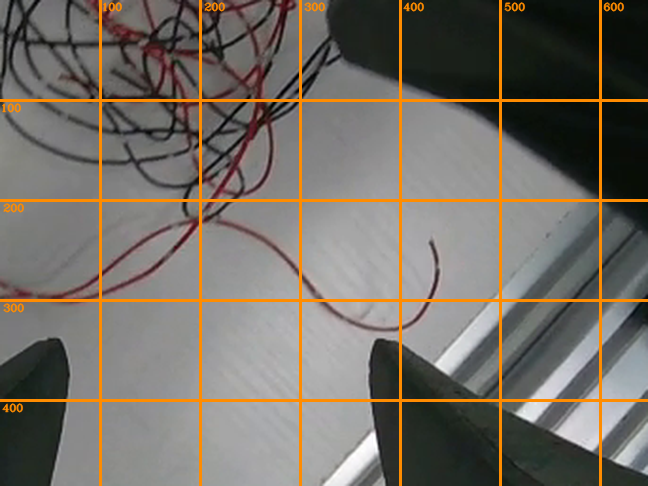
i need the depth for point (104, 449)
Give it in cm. roughly 25.3 centimeters
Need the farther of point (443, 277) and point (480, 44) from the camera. point (443, 277)
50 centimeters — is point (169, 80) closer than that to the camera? yep
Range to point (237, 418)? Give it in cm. roughly 26.9 centimeters
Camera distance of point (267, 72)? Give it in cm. roughly 26.4 centimeters
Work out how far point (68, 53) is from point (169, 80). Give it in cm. roughly 3.5 centimeters
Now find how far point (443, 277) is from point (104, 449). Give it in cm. roughly 14.3 centimeters
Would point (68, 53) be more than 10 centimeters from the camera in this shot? yep
